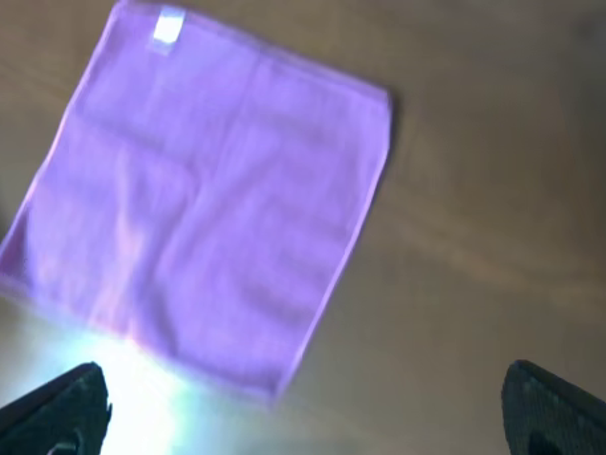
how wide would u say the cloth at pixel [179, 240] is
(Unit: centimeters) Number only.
29.5

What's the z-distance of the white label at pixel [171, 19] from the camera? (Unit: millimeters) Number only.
410

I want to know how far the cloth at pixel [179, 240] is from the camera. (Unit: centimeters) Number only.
39.7

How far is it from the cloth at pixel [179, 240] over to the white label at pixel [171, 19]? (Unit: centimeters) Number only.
21.3

